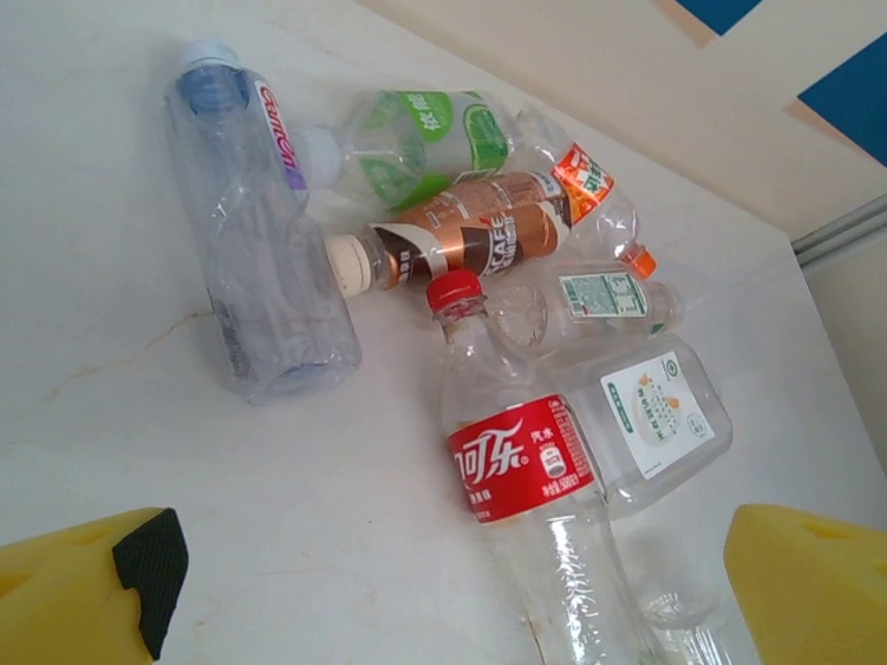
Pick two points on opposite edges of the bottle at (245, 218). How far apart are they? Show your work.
Physical size ≈ 5.2 cm
Endpoints: (195, 233), (305, 202)
Size in pixels = √((305 - 195)² + (233 - 202)²) = 114 px
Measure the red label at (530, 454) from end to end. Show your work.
Physical size ≈ 6.0 cm
Endpoints: (463, 479), (578, 437)
Size in pixels = √((578 - 463)² + (479 - 437)²) = 122 px
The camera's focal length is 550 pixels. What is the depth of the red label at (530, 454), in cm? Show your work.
Distance = focal length × physical size / size in pixels = 550 × 6.0 / 122 = 27.0 cm
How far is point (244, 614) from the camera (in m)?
0.212
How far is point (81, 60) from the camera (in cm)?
27.1
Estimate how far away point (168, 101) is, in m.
0.259
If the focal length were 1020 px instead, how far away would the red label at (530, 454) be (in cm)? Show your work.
Distance = focal length × physical size / size in pixels = 1020 × 6.0 / 122 = 50.2 cm
